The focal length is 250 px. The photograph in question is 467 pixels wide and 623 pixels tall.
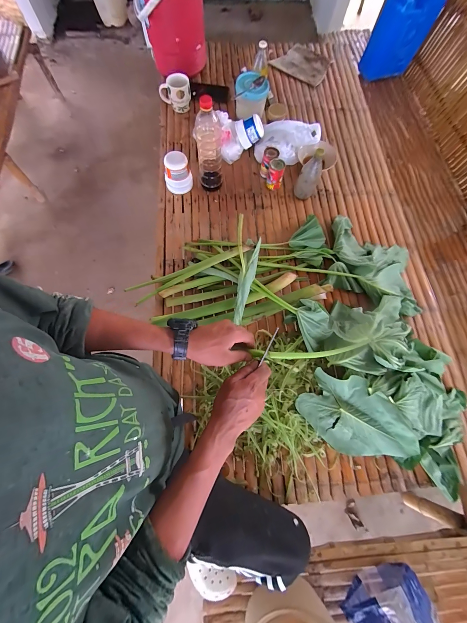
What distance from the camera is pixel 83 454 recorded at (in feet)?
0.770

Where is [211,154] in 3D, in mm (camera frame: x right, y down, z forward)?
(-69, -486, 763)

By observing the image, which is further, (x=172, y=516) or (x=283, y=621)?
(x=283, y=621)

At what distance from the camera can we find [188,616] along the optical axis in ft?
3.612

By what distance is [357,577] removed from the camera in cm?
83.1

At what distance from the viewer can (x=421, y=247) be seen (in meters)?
1.268

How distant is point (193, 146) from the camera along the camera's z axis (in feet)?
3.102

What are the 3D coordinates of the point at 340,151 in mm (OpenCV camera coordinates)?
(397, -596, 920)

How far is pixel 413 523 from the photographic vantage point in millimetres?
1165

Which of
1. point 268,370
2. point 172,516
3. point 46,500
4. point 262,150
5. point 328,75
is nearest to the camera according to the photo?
point 46,500

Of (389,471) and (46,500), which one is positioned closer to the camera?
(46,500)

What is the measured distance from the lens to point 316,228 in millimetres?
768

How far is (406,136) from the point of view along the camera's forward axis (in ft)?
5.336

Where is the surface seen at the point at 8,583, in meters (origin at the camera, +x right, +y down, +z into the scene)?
(-0.138, 0.168, 0.152)

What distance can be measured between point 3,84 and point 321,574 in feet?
9.421

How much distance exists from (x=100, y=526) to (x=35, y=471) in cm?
9.2

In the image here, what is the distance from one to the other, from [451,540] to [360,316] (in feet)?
3.084

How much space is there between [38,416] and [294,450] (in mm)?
575

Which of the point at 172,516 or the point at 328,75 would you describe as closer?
the point at 172,516

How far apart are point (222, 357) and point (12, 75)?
2.218 metres

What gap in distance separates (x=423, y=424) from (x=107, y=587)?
70.2cm

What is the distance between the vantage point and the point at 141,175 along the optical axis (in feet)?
5.798

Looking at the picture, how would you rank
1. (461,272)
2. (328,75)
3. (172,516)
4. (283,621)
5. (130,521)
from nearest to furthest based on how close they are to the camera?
(130,521) < (172,516) < (283,621) < (328,75) < (461,272)
